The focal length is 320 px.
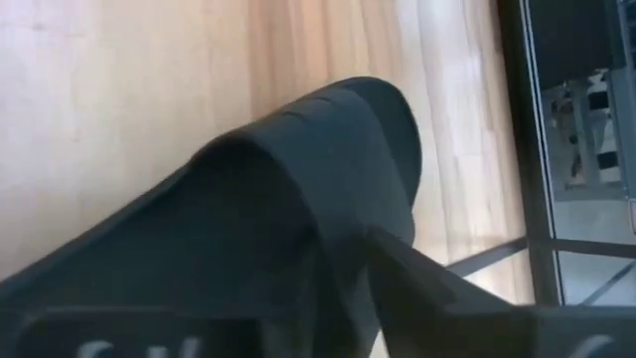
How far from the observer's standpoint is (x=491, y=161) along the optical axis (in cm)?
29.2

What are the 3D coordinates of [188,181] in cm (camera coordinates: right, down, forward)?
(-5.1, 0.0, 13.0)

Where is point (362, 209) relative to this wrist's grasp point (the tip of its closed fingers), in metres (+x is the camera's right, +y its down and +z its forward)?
(0.006, -0.008, 0.006)

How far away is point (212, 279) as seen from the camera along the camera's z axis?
0.12m

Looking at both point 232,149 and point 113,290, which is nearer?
point 113,290

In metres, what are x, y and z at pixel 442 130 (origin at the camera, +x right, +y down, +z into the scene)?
(0.100, -0.040, 0.252)

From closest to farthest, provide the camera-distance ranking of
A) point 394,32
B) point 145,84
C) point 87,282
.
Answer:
point 87,282
point 145,84
point 394,32

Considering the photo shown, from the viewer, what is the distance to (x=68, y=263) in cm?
10.6

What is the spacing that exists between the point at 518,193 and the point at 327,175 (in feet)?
0.95

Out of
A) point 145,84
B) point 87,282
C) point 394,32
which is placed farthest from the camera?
point 394,32

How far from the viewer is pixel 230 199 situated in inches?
5.18

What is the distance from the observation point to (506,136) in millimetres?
315

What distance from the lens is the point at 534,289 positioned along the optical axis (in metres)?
0.31

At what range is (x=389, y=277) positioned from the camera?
0.269 feet

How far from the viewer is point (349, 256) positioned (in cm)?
10.4

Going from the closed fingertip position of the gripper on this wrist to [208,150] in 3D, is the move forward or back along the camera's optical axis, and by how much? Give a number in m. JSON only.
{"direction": "forward", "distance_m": 0.020}

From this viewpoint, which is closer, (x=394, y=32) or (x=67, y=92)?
(x=67, y=92)

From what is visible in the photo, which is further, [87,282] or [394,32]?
[394,32]

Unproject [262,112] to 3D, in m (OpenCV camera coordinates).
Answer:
(-0.026, -0.034, 0.162)

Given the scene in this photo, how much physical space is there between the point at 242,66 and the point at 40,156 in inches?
3.55

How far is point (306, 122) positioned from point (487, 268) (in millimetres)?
238

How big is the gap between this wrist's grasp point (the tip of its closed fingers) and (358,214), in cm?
0.9

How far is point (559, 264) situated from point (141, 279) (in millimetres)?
343

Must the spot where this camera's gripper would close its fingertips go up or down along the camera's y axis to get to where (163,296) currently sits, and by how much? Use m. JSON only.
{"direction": "down", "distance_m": 0.023}

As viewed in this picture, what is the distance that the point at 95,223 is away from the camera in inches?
4.65

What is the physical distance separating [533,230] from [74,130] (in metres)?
0.36
